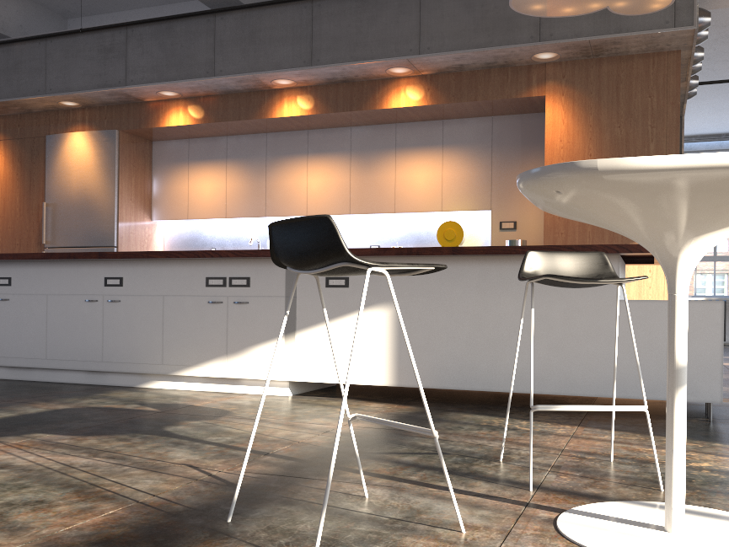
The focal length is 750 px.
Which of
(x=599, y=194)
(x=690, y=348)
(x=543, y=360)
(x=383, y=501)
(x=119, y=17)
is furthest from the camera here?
(x=119, y=17)

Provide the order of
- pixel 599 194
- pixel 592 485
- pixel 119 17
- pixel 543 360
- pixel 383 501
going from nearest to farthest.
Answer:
pixel 599 194, pixel 383 501, pixel 592 485, pixel 543 360, pixel 119 17

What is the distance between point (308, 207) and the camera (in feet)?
25.7

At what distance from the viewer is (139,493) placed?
92.6 inches

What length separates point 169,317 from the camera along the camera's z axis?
5225mm

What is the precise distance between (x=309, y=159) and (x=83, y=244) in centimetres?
260

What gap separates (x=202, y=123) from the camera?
7705mm

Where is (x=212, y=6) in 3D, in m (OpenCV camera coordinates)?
(-1.46, -2.56, 7.34)

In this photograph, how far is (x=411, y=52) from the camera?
6.39 m

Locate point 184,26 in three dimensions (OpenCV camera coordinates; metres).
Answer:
(-1.71, -2.34, 7.24)

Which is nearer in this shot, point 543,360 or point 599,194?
point 599,194

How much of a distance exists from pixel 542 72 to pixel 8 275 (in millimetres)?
4648

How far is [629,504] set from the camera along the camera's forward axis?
2.24 m

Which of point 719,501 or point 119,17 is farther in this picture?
point 119,17

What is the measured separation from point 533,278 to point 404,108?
4.63 metres

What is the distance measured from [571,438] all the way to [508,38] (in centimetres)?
378

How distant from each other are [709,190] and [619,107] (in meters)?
4.86

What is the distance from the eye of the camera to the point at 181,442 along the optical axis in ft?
10.6

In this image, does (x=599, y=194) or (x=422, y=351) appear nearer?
(x=599, y=194)

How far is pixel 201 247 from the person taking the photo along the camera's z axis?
28.1 feet

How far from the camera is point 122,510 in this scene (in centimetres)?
216

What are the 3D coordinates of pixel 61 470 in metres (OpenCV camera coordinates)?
(-1.08, 0.70, 2.67)

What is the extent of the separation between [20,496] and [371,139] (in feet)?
19.0
